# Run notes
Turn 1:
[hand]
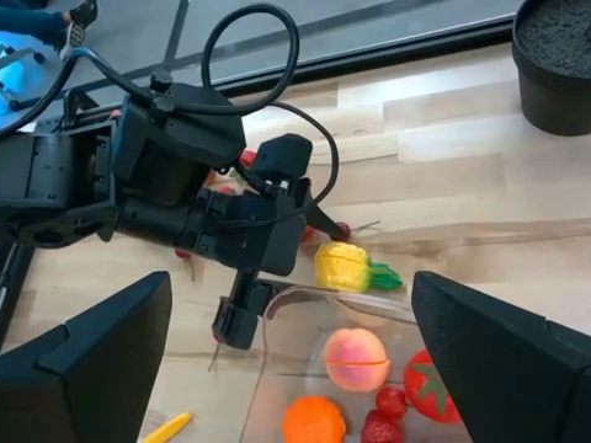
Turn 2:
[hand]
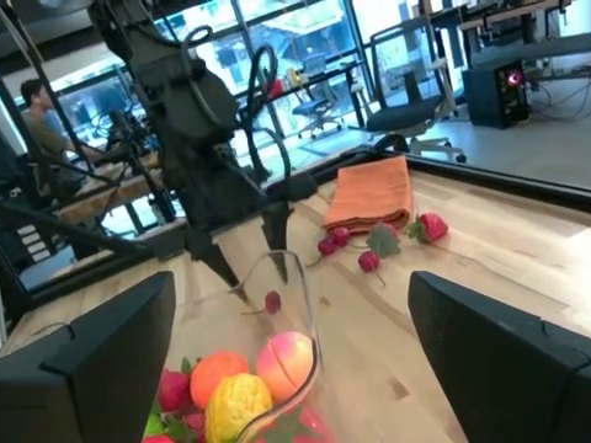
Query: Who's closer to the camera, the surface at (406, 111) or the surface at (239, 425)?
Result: the surface at (239, 425)
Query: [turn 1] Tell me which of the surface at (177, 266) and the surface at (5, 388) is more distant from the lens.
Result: the surface at (177, 266)
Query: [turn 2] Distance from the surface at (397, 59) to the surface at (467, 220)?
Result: 3.348 m
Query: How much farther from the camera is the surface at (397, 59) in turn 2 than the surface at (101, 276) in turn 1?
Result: 2.963 m
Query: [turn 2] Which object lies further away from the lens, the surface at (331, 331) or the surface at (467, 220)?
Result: the surface at (467, 220)
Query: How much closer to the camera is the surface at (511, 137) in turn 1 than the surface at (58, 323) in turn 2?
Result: 0.190 m
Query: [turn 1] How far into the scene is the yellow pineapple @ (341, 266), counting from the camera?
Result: 0.374 m
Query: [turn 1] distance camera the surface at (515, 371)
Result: 0.076 m
